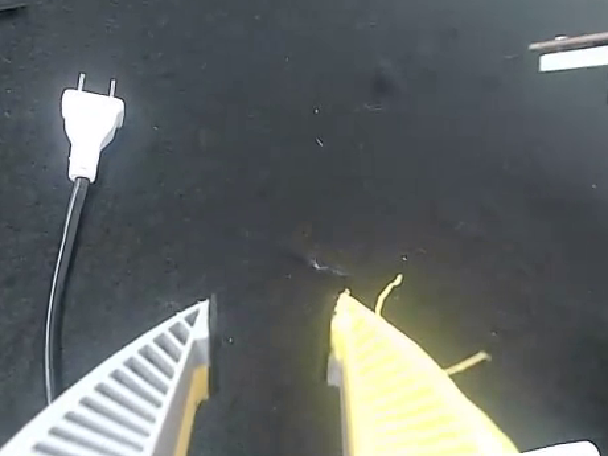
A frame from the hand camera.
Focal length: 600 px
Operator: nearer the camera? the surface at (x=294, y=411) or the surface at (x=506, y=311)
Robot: The surface at (x=294, y=411)
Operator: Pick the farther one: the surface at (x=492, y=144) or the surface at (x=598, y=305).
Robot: The surface at (x=492, y=144)
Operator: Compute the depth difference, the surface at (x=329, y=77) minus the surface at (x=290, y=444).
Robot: ~0.112 m
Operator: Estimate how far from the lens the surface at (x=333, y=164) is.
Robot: ~0.267 m
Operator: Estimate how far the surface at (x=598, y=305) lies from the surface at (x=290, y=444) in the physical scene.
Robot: ~0.149 m
